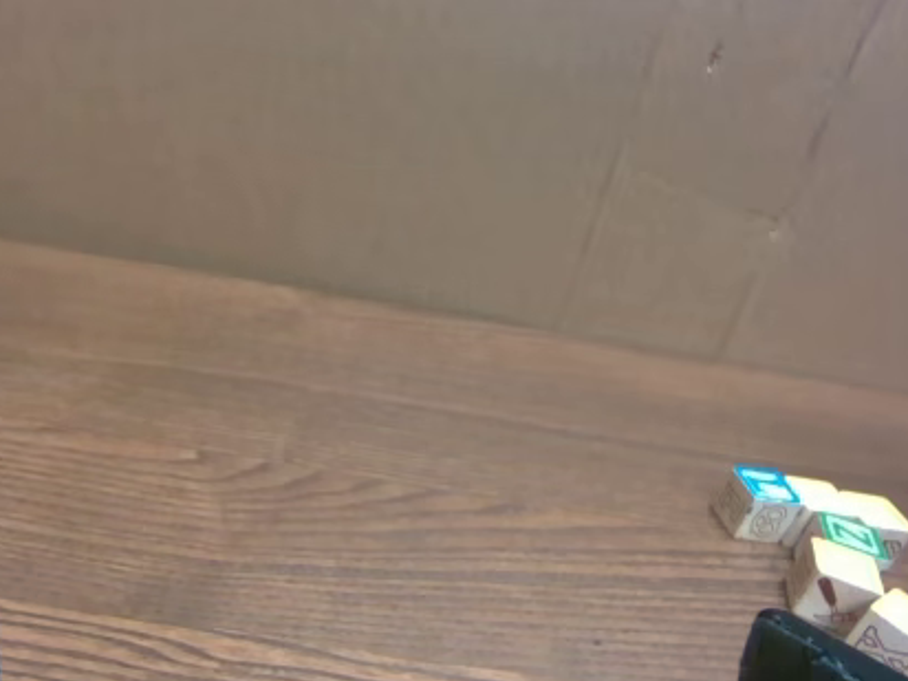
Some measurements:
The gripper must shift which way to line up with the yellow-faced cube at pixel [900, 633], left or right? right
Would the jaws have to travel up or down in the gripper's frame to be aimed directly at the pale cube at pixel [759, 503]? down
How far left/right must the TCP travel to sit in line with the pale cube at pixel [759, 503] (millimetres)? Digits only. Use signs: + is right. 227
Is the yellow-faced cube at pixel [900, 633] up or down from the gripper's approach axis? down
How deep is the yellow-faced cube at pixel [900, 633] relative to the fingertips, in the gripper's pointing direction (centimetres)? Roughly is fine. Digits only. 17
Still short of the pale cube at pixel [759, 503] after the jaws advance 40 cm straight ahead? No
